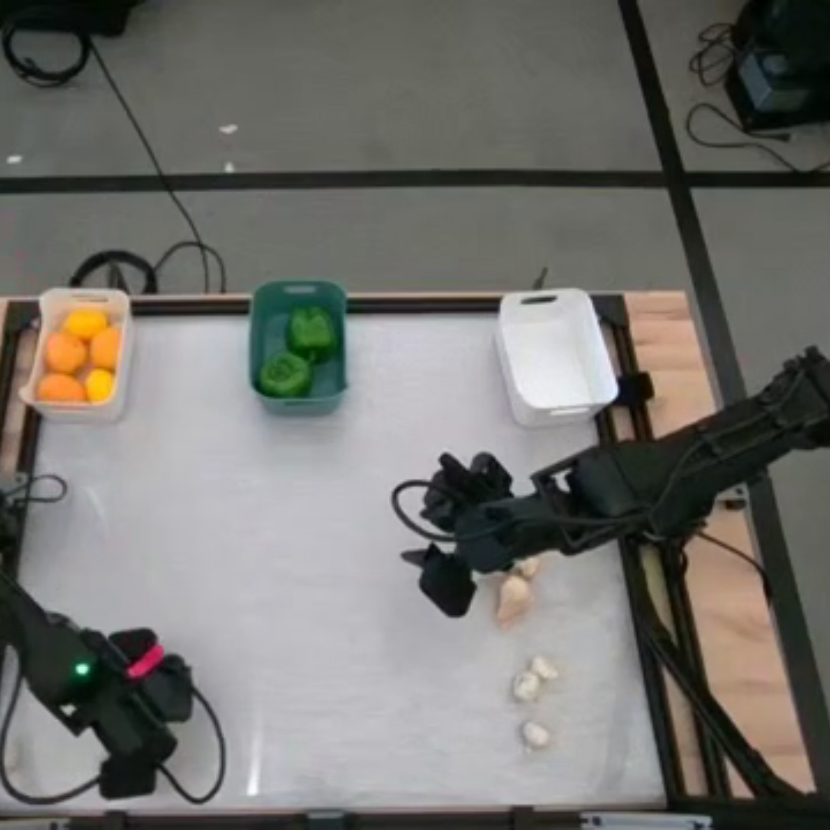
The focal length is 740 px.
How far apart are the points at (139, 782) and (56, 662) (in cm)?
20.1
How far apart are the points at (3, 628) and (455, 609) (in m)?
0.433
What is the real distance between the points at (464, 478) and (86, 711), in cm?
44.1
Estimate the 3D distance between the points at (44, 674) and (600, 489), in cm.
53.9
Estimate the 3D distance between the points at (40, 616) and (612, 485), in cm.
53.7
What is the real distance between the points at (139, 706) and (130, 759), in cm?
5.2
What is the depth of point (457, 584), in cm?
74.3
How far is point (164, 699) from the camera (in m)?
0.821
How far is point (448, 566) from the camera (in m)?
0.742
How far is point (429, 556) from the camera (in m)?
0.771
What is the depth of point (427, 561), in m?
0.758
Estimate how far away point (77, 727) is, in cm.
71.9
